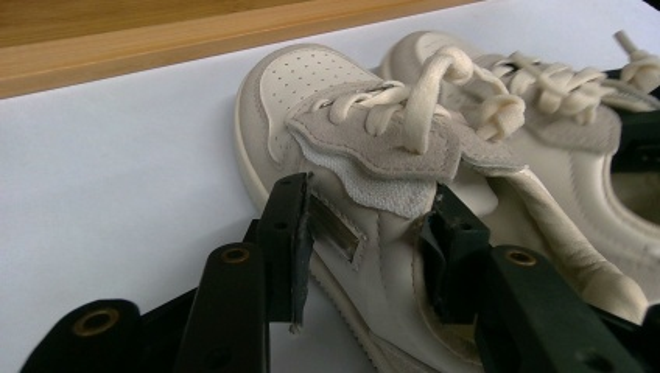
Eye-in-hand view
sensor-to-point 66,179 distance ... 13.3 cm.
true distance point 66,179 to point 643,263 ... 20.0 cm.
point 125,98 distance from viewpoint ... 15.9 cm.
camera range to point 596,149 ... 10.0 cm.
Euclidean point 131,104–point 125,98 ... 0.5 cm.
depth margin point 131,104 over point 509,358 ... 9.5 cm.
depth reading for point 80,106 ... 15.1 cm.
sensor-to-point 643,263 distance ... 9.6 cm.
